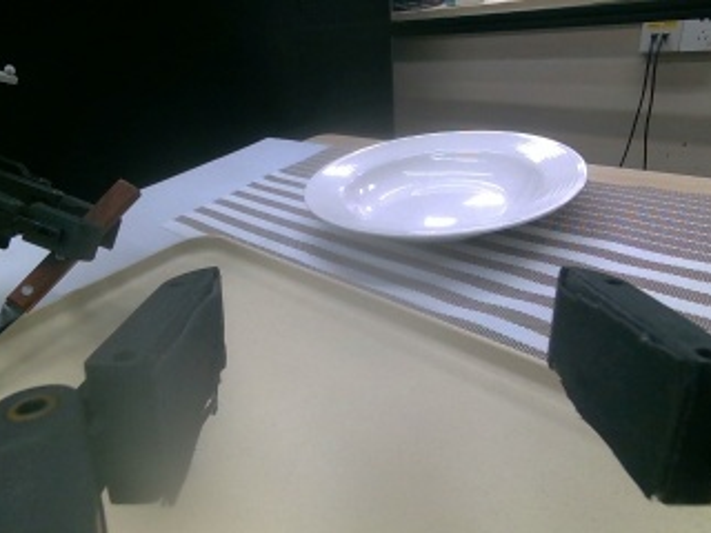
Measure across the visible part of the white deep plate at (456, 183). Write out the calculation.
Physical size ~ 20.4 cm
Opposite edges: (307, 185), (583, 185)
Apparent size = 583 - 307 = 276 px
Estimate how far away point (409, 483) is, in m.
0.19
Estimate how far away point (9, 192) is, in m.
0.29
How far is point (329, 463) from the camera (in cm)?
20.0
